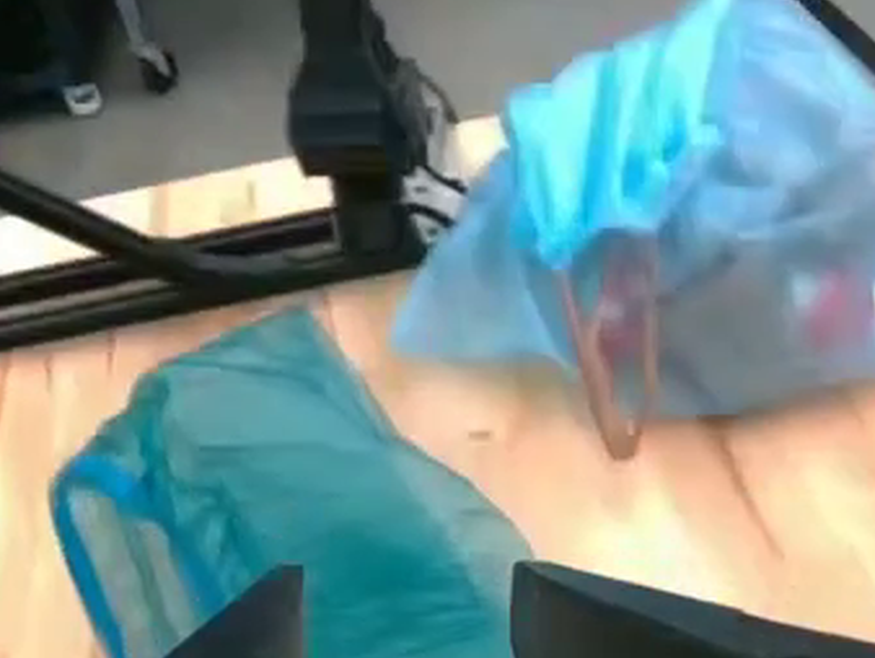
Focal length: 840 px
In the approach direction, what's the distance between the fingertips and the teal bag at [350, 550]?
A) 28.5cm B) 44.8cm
A
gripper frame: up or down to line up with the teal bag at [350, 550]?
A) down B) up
A
